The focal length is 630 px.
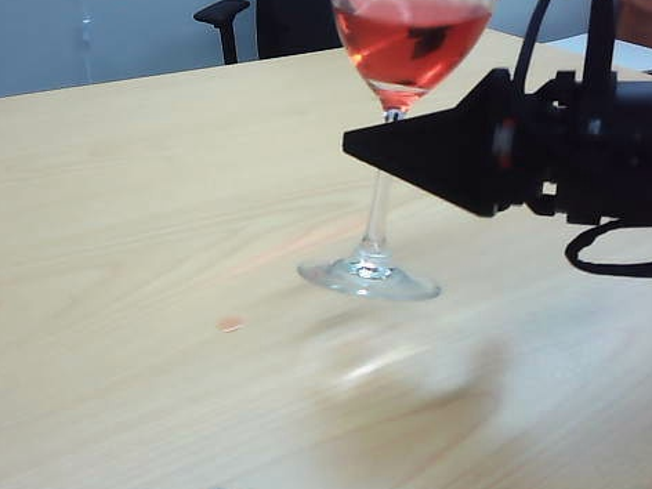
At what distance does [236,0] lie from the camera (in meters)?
1.699

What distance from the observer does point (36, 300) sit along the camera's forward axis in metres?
0.352

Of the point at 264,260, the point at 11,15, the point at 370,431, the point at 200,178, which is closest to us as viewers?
the point at 370,431

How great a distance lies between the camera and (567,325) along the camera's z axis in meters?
0.356

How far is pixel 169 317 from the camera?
1.131 ft

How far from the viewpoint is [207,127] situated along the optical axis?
23.19 inches

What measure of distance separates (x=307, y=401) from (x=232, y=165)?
0.900ft

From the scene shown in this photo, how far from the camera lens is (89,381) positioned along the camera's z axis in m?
0.299

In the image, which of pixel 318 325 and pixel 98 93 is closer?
pixel 318 325

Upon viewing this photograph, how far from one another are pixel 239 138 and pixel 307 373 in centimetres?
31.1

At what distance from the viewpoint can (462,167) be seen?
0.283 meters

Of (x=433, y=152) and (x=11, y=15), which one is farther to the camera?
(x=11, y=15)

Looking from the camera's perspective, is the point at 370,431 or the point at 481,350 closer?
the point at 370,431

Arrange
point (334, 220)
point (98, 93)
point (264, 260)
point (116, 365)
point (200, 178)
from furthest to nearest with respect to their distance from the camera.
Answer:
point (98, 93), point (200, 178), point (334, 220), point (264, 260), point (116, 365)

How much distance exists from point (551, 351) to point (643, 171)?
11.8 centimetres

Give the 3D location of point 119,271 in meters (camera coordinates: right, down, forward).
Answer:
(-0.128, 0.017, 0.381)

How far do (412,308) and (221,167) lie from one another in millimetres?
228

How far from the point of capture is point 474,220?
45.6 cm

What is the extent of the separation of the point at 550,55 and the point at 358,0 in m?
0.633

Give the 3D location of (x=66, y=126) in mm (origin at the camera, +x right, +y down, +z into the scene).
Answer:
(-240, -109, 576)

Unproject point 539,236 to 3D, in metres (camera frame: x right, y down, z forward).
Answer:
(0.146, -0.005, 0.440)

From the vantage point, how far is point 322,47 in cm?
175.1

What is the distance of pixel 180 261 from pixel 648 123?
26.5cm
